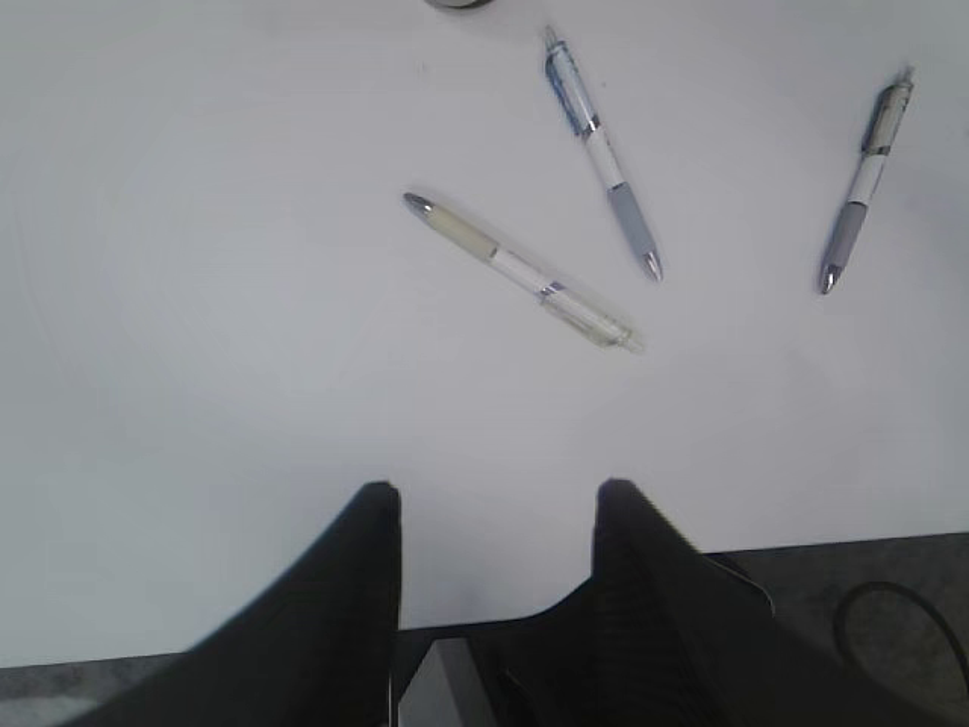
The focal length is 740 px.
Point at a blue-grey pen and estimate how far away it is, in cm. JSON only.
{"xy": [560, 67], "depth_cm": 39.4}
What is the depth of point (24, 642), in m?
0.333
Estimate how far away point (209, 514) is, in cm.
35.1
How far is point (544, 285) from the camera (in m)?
0.382
